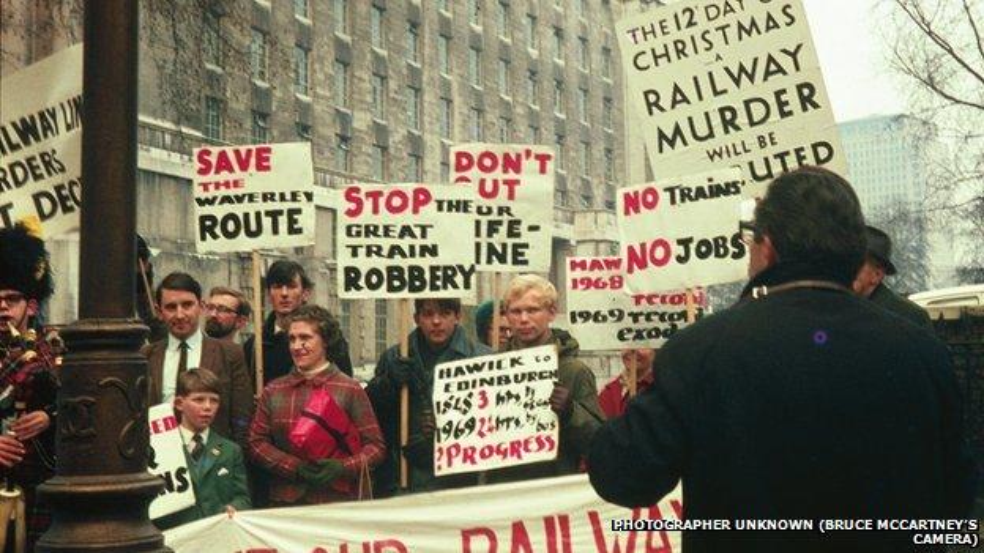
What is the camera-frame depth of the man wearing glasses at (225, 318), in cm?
839.1
